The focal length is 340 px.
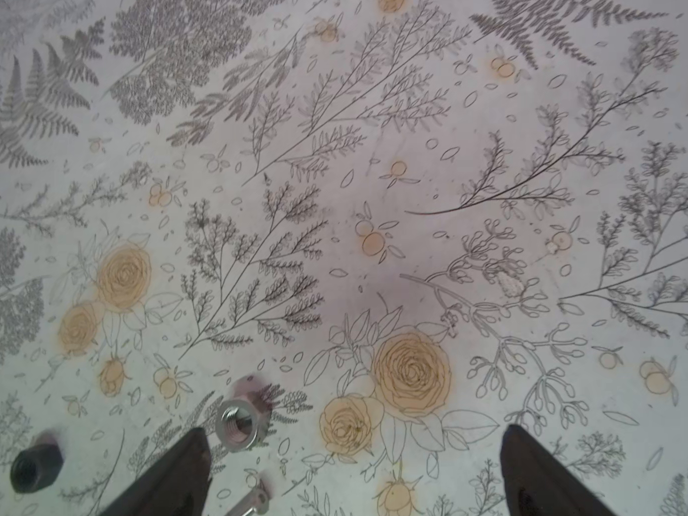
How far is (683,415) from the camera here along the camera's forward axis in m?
0.141

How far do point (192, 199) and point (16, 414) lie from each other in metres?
0.166

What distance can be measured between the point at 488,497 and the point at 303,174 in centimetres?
18.2

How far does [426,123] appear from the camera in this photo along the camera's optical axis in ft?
0.624

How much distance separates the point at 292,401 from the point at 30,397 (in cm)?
17.2

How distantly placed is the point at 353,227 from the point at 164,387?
139 millimetres

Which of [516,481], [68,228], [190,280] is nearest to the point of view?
[516,481]

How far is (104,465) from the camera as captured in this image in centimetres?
19.7

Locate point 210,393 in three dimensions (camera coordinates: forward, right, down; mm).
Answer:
(191, -75, 70)

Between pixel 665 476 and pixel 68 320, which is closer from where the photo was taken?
pixel 665 476

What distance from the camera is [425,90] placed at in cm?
19.4

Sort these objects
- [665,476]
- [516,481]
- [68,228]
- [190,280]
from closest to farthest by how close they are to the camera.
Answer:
[516,481] → [665,476] → [190,280] → [68,228]

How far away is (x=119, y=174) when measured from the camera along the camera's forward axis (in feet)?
0.760

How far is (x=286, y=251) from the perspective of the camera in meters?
0.195

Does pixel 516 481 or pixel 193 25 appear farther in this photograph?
pixel 193 25

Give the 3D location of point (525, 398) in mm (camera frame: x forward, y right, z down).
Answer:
(155, 86, 62)

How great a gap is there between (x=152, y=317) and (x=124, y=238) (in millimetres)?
54

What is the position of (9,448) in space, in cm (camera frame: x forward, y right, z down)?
(21.3, -20.5, 10.9)

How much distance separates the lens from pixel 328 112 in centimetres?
20.5

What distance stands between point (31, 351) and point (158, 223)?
113 millimetres

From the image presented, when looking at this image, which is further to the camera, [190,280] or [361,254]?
[190,280]

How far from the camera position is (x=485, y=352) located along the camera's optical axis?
0.163 m

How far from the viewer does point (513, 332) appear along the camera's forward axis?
16.1 cm
